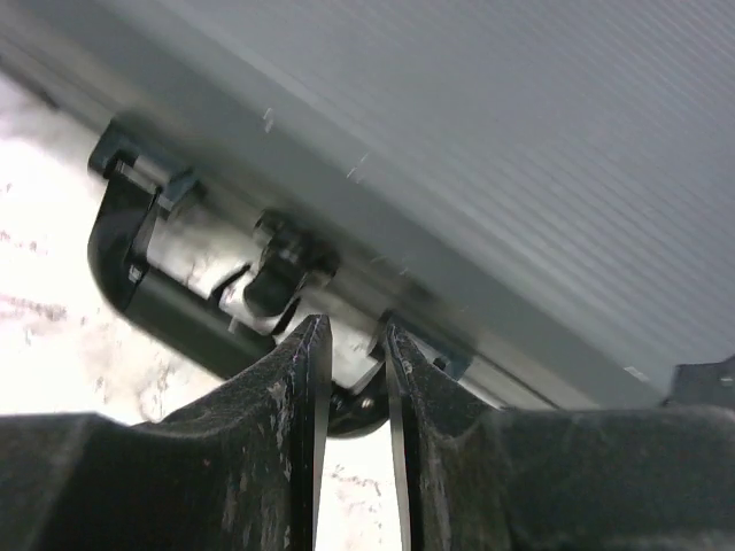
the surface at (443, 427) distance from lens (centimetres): 6.7
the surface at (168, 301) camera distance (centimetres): 17.6
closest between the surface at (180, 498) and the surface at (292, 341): surface at (180, 498)
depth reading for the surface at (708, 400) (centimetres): 13.9
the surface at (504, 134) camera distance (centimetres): 14.0
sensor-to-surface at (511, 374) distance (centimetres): 16.0
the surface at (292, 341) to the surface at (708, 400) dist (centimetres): 13.0
